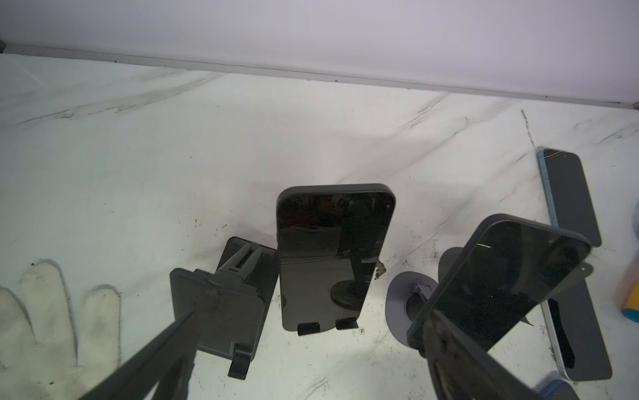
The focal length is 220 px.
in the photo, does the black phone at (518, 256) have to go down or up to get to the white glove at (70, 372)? down
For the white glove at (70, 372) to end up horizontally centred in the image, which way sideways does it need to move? right
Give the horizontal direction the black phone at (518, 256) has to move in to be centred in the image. left
